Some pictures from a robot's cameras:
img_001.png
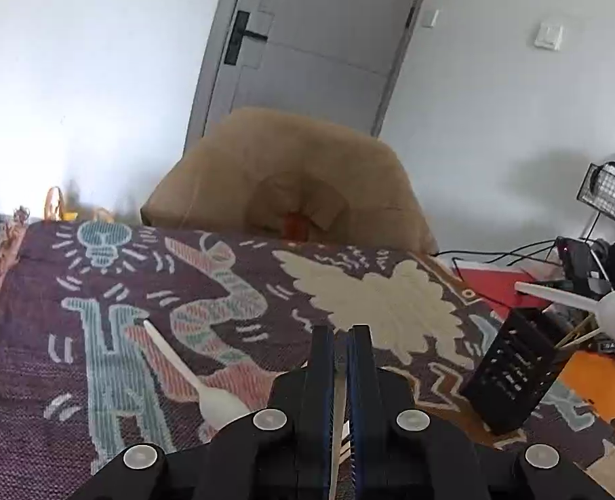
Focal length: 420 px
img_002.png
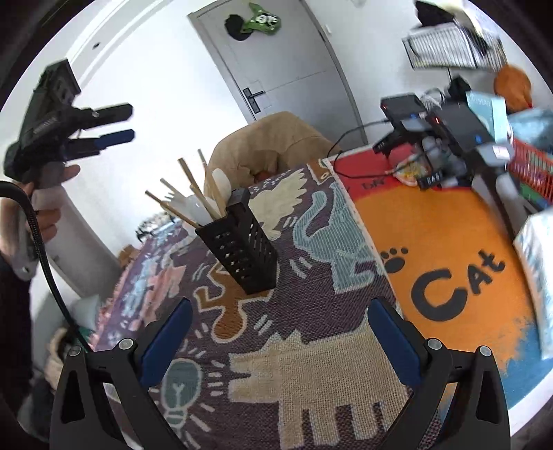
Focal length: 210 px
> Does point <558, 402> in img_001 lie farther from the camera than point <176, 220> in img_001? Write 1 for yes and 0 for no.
0
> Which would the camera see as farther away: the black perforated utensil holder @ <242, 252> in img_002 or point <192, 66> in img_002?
point <192, 66> in img_002
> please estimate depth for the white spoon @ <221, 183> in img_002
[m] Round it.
roughly 0.22 m
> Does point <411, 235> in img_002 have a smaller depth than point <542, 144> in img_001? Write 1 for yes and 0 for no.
1
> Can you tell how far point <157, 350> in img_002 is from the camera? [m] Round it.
roughly 0.07 m
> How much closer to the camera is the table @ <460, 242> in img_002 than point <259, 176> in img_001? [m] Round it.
0.60 m
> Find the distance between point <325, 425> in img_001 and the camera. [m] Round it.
roughly 0.08 m
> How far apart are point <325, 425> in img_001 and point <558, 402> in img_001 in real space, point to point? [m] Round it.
roughly 0.51 m
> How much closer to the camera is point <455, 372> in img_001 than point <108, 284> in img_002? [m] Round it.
1.64 m
